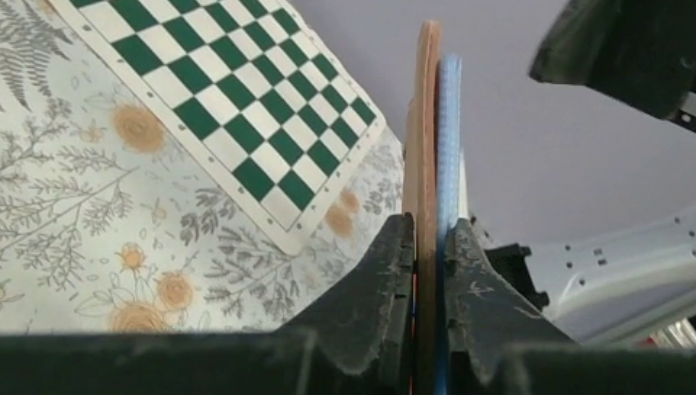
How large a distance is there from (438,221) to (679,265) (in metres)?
0.488

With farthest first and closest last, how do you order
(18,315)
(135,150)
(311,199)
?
(311,199)
(135,150)
(18,315)

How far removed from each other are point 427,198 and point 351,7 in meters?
0.763

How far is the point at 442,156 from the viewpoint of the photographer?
12.9 centimetres

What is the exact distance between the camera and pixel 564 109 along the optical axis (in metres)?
0.785

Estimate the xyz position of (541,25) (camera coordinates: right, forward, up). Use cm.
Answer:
(24.6, 75.5, 21.8)

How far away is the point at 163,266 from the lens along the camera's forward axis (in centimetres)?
47.7

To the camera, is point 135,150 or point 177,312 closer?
point 177,312

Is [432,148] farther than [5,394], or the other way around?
[432,148]

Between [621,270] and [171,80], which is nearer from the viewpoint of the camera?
[621,270]

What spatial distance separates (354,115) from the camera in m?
0.795

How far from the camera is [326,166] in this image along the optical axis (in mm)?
690

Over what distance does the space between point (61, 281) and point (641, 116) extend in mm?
661

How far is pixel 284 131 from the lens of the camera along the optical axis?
0.668 m

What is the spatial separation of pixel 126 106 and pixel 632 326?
69.6cm

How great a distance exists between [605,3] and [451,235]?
5.56 inches

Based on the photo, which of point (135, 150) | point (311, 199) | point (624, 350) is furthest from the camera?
point (311, 199)

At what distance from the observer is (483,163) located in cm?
85.8

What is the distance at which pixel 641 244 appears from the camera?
530mm

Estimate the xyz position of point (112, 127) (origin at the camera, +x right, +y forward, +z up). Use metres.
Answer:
(-0.180, 0.510, 0.056)

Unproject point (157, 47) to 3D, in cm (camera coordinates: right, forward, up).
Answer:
(-17.4, 59.5, 14.0)

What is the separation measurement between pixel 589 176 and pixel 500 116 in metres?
0.144

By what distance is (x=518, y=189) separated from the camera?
85.3 cm
